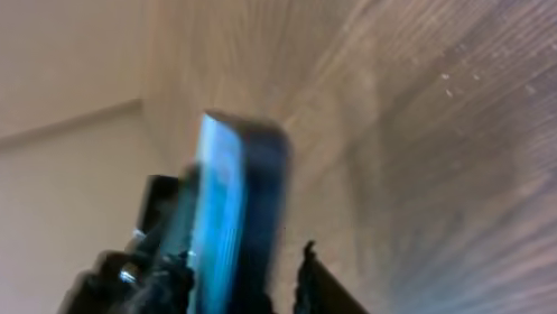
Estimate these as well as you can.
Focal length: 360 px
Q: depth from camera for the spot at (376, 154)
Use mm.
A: 324 mm.
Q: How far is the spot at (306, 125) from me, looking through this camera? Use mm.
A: 387 mm.
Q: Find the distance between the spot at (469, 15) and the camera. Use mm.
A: 220 mm.
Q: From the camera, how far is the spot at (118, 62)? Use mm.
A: 725 mm.
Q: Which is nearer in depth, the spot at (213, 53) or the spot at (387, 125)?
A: The spot at (387, 125).
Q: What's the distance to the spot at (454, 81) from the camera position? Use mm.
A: 243 mm.
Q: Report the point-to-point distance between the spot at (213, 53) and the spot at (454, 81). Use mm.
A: 336 mm.
